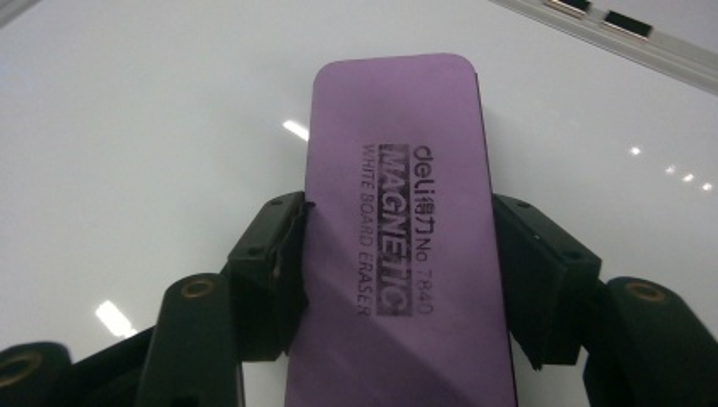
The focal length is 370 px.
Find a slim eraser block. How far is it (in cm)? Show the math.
Location: (400, 343)
Endpoints: (307, 230), (493, 230)
Span in pixels = 493 − 307 = 186 px
Actual span ≈ 4.2 cm
Distance = focal length × actual span / span in pixels = 370 × 4.2 / 186 = 8.4 cm
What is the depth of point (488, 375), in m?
0.072
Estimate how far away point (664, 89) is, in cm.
14.0
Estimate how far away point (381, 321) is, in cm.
7.8
